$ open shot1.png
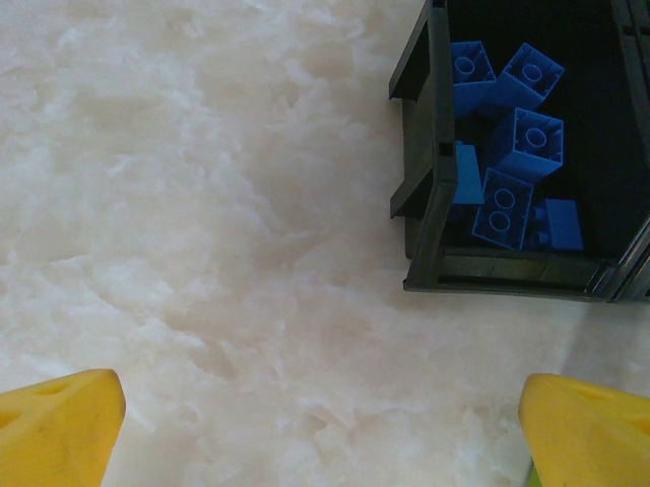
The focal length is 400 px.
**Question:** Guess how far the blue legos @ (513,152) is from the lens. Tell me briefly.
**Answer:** The blue legos @ (513,152) sits about 23.0 centimeters away.

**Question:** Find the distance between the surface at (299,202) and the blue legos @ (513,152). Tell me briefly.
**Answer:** My estimate is 12.9 centimeters.

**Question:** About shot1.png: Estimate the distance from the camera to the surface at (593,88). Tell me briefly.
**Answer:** It's 23.7 centimeters away.

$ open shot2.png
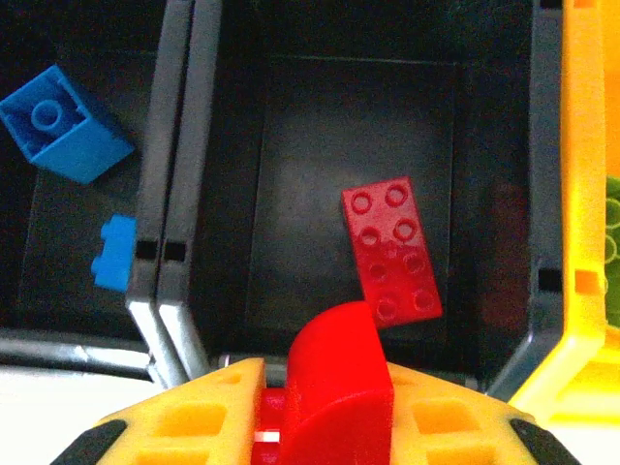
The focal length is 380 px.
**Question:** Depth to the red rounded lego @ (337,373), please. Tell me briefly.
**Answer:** Depth: 6.4 centimeters.

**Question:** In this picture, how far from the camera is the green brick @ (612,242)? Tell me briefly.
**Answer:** Roughly 16.0 centimeters from the viewpoint.

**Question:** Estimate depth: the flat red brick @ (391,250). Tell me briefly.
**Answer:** 16.9 centimeters or so.

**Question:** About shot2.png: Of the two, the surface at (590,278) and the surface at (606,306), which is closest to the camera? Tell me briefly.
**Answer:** It's the surface at (590,278).

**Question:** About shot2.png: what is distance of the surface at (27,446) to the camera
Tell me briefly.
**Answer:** It's about 19.0 centimeters away.

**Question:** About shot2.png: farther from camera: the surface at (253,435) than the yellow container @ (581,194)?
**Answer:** Nope.

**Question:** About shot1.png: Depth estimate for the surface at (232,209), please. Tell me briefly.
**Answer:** It's about 24.6 centimeters away.

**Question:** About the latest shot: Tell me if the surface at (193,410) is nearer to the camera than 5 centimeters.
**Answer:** Nope.

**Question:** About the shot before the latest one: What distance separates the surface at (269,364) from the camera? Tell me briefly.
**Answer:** Maybe 22.1 centimeters.

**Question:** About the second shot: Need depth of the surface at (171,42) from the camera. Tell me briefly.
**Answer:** The depth is 12.7 centimeters.

